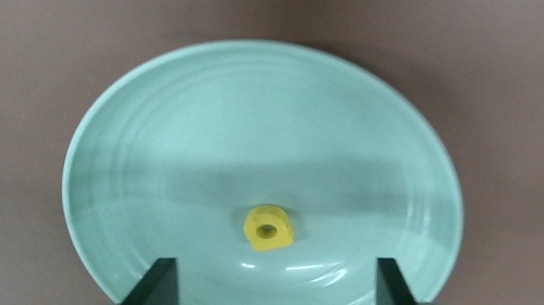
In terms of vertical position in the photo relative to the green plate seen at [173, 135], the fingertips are further down.
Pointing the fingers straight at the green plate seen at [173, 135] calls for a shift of 6 centimeters to the left and 5 centimeters up.
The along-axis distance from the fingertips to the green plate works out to 5 centimeters.
